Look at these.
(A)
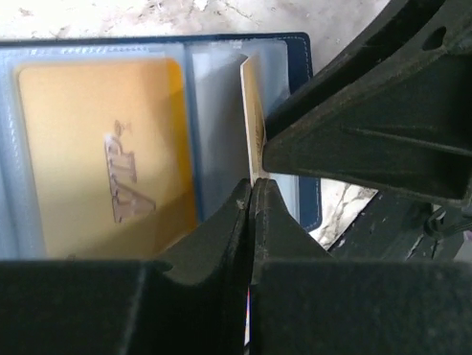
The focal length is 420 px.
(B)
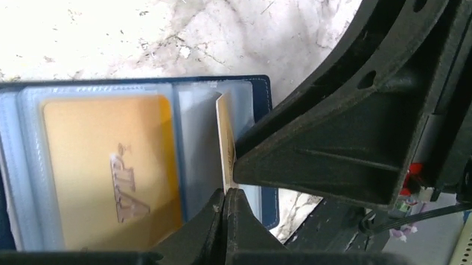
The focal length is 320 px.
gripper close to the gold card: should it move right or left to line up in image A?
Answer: Left.
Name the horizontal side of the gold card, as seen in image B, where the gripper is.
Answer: Right.
